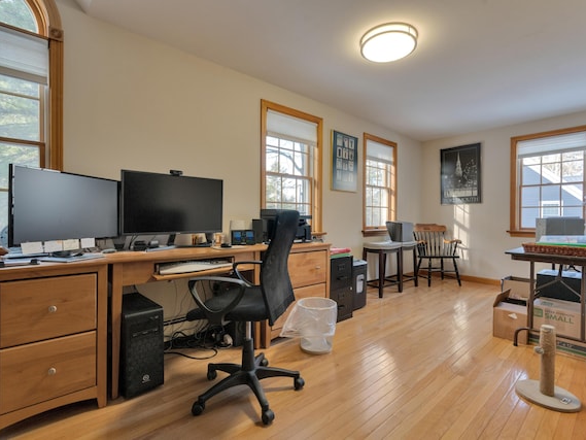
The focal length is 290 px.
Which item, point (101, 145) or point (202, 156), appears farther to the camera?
point (202, 156)

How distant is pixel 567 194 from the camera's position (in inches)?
160

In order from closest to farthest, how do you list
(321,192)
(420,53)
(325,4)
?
(325,4) < (420,53) < (321,192)

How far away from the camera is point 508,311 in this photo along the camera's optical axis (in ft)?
8.55

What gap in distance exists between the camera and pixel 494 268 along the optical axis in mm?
4698

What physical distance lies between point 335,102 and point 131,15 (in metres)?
2.36

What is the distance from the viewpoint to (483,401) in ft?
5.63

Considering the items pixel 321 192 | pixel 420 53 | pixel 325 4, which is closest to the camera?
pixel 325 4

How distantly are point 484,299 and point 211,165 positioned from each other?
151 inches

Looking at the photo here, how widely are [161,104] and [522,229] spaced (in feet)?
16.9

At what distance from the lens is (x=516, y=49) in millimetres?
2502

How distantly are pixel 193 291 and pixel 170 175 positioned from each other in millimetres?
1111

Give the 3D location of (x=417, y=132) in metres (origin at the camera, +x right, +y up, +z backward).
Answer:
(2.15, 1.51, -5.04)

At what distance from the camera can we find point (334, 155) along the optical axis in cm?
391

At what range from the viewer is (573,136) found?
4.01 meters

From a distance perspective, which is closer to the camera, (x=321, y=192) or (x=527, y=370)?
(x=527, y=370)

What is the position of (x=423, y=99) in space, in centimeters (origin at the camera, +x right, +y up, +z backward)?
(161, 148, -359)

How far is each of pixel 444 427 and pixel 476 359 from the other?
96 cm

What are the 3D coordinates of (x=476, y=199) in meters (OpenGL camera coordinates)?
(3.08, 0.35, -4.89)

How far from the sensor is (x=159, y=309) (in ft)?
6.03

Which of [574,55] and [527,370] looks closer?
[527,370]

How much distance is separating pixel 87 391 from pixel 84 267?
678mm

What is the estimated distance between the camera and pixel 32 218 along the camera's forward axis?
62.7 inches
